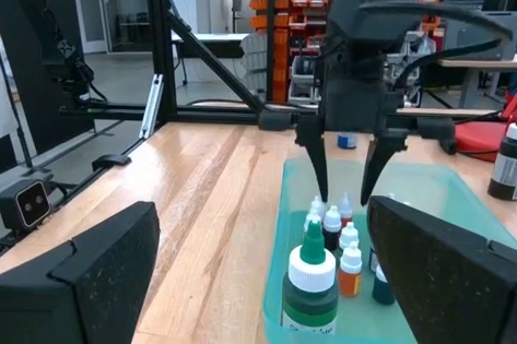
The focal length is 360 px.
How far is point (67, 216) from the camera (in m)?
0.438
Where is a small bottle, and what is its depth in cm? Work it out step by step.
Position in the image: (352, 263)
Endpoints: (349, 244), (349, 296)
Apparent span = 296 - 244 = 52 px
Physical span: about 4.4 cm
Distance = focal length * physical span / apparent span = 360 * 4.4 / 52 = 30.5 cm
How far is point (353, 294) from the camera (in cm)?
29.9
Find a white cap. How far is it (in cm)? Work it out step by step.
Position in the image: (310, 277)
Endpoints: (289, 269), (335, 269)
Apparent span = 335 - 289 = 46 px
Physical span: about 2.8 cm
Distance = focal length * physical span / apparent span = 360 * 2.8 / 46 = 21.9 cm
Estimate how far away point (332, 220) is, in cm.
35.1
